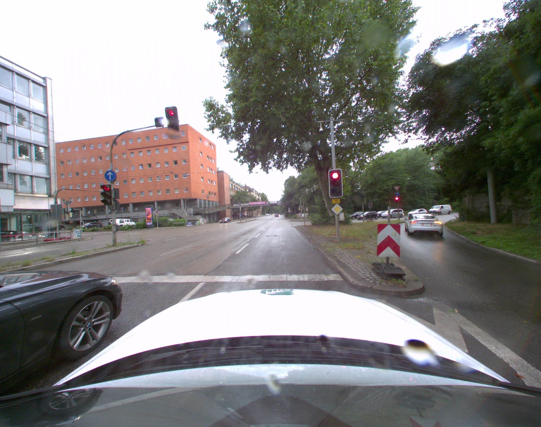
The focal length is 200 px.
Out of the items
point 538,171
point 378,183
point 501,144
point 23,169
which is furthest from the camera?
point 378,183

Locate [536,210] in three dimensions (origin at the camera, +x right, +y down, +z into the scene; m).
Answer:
(12.59, -0.09, 9.73)

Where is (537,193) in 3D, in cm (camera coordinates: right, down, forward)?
(1202, -86, 925)

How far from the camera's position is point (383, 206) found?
57.5 meters

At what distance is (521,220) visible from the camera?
13701mm

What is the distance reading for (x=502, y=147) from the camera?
7102mm

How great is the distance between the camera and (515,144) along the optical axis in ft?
20.2

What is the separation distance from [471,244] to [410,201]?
5790 cm

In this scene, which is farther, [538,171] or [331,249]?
[538,171]

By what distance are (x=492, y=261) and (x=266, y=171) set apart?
2193cm

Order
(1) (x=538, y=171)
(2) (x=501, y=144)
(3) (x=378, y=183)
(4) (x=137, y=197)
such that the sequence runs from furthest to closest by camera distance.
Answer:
(4) (x=137, y=197) > (3) (x=378, y=183) > (1) (x=538, y=171) > (2) (x=501, y=144)

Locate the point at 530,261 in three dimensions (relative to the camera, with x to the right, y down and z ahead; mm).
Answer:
(8337, 1569, 6594)

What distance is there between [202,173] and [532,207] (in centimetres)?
6475

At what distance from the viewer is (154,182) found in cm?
5819

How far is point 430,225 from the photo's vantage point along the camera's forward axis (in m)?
12.4

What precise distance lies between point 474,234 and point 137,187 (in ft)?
231

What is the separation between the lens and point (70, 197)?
63.0 metres

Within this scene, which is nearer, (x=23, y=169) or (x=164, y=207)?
(x=23, y=169)

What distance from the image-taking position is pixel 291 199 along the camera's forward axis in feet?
211

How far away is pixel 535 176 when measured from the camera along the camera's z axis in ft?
29.0

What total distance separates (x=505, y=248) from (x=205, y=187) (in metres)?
64.9

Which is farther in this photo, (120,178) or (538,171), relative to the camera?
(120,178)

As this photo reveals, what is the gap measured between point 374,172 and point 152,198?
6309 cm
